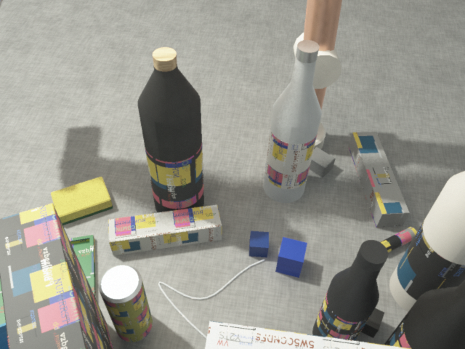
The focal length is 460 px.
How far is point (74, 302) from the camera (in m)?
0.39
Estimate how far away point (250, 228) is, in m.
0.79
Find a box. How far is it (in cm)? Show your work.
Pixel: (164, 230)
Edges: (109, 237), (220, 222)
Apparent size = √((220 − 109)² + (237 − 222)²) = 112 px
Real size ≈ 17.6 cm
Distance = focal length × real size / apparent size = 460 × 17.6 / 112 = 72.3 cm
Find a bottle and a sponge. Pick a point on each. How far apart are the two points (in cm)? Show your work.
Bottle: pixel (293, 130), depth ≈ 68.9 cm
Sponge: pixel (81, 201), depth ≈ 78.3 cm
Gap across the image ≈ 36.6 cm
Depth gap = 78.3 − 68.9 = 9.4 cm
Distance = √(gap across the image² + depth gap²) = √(36.6² + 9.4²) = 37.8 cm
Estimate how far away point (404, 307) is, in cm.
69.6
